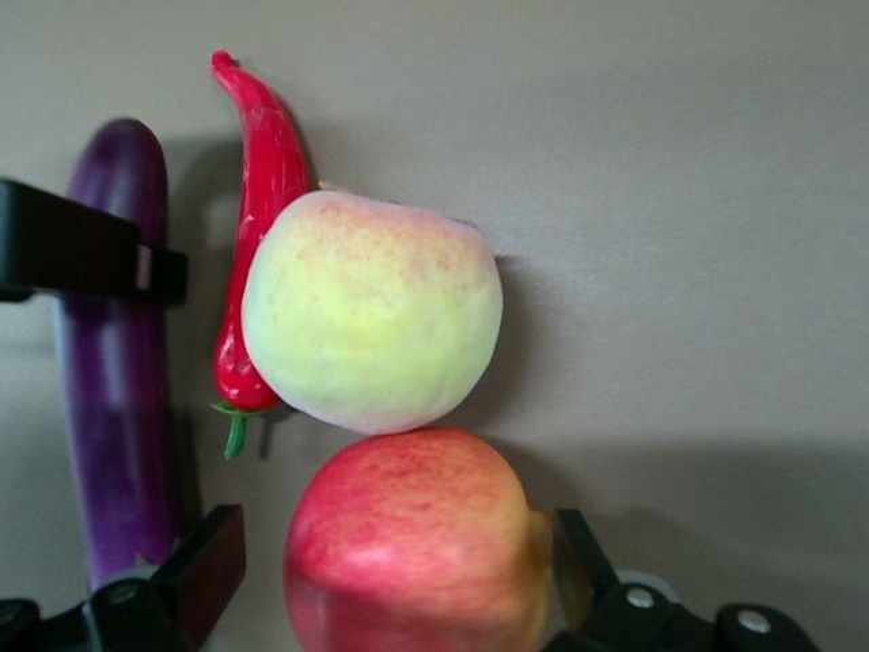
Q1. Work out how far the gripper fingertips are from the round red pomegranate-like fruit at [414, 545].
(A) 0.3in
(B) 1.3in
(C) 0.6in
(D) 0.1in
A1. B

